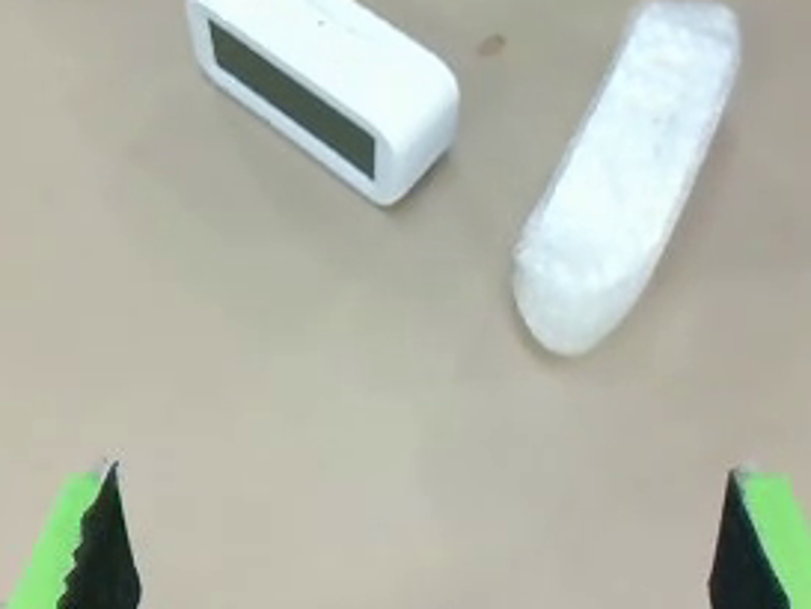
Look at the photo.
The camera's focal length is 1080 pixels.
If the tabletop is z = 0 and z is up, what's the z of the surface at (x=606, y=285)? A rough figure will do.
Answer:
7 centimetres
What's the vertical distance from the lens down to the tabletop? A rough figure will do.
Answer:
46 centimetres
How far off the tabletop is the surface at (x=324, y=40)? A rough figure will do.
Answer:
7 centimetres
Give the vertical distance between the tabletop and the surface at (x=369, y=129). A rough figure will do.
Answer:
6 centimetres
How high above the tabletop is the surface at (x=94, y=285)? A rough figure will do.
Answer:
0 centimetres
